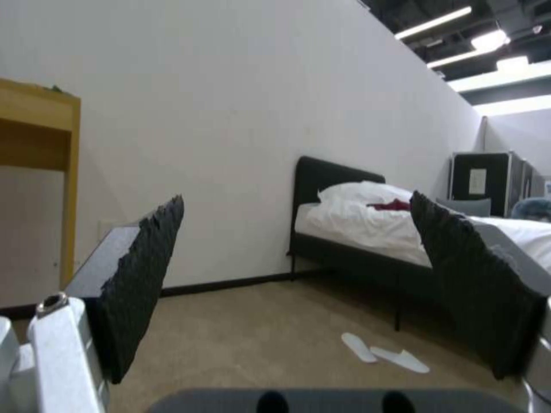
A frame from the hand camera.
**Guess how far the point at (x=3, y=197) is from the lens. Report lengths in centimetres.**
130.7

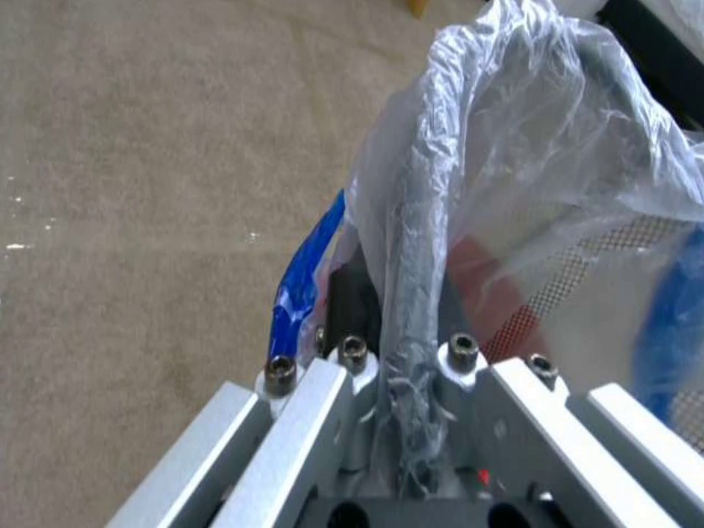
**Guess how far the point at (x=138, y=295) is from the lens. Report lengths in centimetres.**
50.6

